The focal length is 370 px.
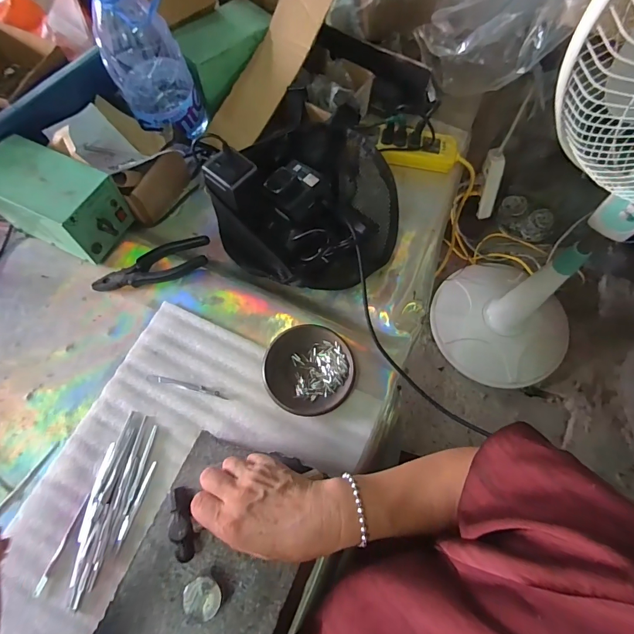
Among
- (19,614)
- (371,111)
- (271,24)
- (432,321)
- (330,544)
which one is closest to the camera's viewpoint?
(330,544)

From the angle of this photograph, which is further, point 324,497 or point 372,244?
point 372,244

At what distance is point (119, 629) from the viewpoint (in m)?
0.34

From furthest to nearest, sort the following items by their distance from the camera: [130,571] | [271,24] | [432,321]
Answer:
[432,321] → [271,24] → [130,571]

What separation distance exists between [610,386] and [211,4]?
4.131 feet

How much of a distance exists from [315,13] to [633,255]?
1.32m

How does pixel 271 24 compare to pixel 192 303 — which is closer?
pixel 192 303

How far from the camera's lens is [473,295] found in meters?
1.08

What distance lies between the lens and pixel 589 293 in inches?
44.30

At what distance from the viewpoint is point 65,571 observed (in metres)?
0.41

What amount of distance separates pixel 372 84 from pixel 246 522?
2.157ft

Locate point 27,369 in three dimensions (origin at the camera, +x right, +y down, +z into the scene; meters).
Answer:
(-0.379, 0.069, 0.489)

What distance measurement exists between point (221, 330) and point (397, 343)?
0.793ft

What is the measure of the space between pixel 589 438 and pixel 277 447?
91.2cm

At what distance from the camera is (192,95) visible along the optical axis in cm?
54.2

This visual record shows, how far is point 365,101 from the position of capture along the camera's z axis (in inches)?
25.14

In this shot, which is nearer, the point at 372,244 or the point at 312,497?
the point at 312,497

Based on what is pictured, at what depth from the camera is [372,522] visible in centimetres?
31.5

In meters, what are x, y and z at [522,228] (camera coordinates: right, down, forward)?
(0.634, -0.271, 1.148)

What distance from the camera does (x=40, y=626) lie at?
15.33 inches

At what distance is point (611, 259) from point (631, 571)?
4.169ft

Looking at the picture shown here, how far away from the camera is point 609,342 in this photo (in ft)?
3.50

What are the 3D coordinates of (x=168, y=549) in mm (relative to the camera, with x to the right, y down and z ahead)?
(-144, 226, 363)
